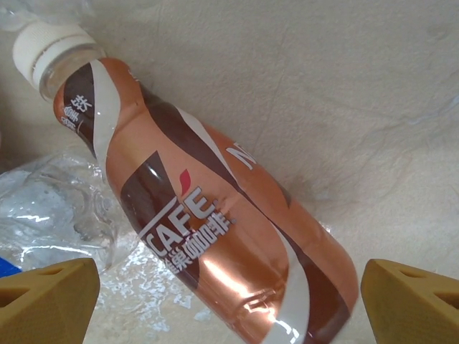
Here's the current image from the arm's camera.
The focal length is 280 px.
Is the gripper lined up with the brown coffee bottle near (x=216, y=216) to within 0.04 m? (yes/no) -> yes
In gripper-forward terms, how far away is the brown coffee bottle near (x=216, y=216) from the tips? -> Around 0.009 m to go.
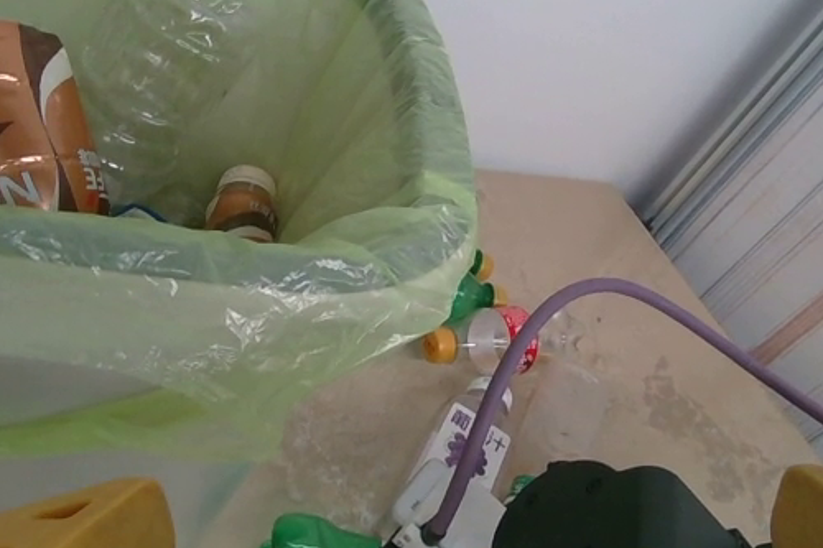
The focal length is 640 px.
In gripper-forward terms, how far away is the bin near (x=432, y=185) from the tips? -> Around 0.119 m to go.
